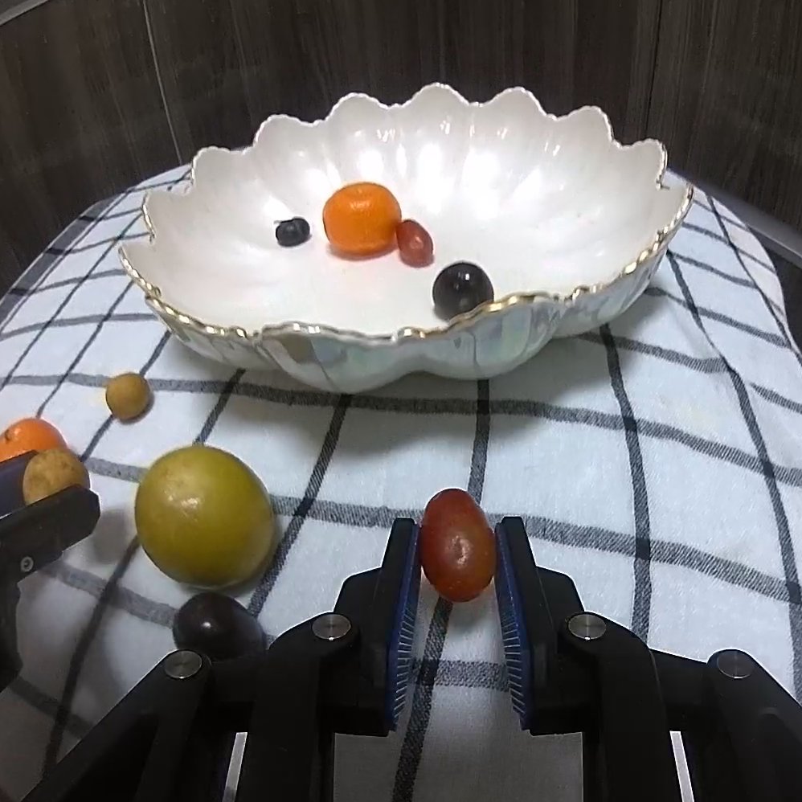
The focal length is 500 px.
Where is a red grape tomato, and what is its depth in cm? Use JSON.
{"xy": [459, 544], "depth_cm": 11.2}
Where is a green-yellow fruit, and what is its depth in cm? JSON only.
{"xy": [205, 517], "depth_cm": 13.0}
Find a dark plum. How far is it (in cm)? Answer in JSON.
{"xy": [218, 624], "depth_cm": 12.1}
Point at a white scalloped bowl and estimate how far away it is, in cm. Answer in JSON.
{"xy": [552, 167], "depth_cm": 29.6}
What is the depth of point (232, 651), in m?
0.120
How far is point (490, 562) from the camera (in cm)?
11.3
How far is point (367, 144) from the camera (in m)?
0.325
